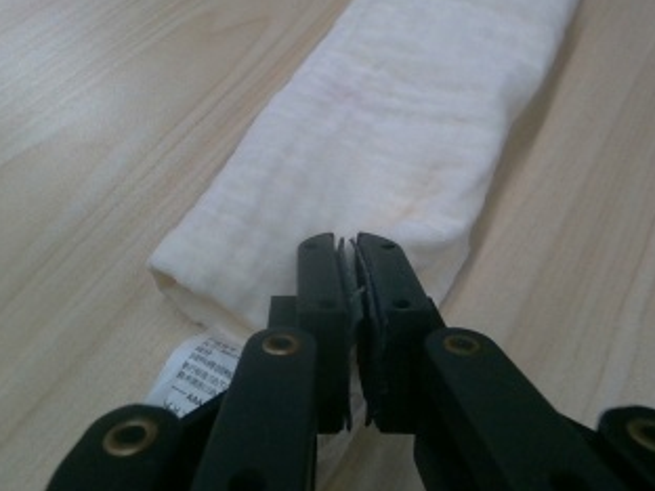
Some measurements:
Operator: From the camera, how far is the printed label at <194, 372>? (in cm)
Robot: approx. 9.2 cm
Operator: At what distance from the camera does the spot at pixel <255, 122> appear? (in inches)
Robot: approx. 5.7 in
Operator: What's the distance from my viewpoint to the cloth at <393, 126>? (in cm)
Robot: approx. 14.2 cm
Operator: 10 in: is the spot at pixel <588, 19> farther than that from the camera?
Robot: no
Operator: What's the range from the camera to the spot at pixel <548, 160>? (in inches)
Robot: approx. 5.9 in
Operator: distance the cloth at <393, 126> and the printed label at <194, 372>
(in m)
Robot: approx. 0.093 m
